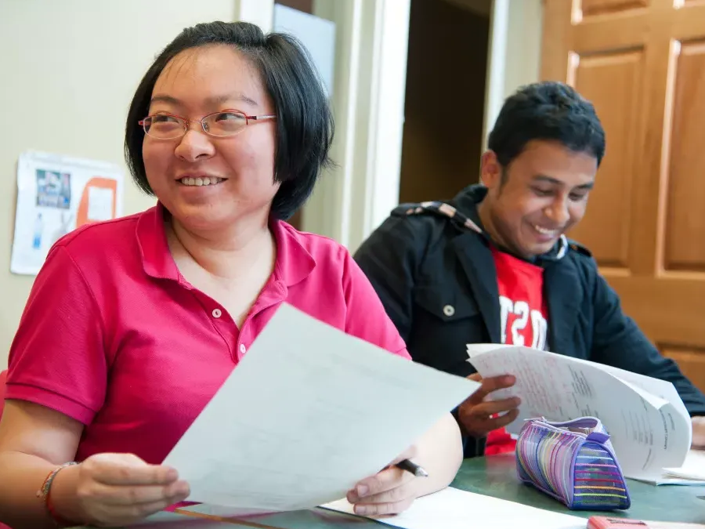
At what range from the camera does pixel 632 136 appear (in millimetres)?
3069

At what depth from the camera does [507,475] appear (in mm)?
1167

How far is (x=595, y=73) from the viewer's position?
319cm

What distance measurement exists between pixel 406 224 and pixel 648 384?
0.78 meters

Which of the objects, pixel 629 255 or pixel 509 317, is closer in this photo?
pixel 509 317

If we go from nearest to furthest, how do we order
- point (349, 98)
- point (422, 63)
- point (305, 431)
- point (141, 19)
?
point (305, 431), point (141, 19), point (349, 98), point (422, 63)

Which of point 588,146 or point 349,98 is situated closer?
point 588,146

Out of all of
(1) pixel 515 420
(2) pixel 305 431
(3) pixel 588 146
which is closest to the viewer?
(2) pixel 305 431

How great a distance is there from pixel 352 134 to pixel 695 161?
3.99 ft

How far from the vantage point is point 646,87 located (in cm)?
304

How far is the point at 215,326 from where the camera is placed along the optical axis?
0.98 m

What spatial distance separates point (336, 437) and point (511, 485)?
440mm

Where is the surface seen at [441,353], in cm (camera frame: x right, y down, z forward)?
(18, 18, 168)

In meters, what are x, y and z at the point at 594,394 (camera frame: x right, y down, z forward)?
(0.33, 0.18, 1.12)

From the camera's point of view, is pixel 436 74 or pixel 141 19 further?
pixel 436 74

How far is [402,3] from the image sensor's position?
9.71ft

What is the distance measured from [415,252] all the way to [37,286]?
0.93 metres

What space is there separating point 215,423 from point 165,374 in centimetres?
29

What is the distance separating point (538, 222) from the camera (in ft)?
5.61

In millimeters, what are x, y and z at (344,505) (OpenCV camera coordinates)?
(-9, 263, 899)

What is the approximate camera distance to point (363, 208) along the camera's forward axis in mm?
2914

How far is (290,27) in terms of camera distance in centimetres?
273

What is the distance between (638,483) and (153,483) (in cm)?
76
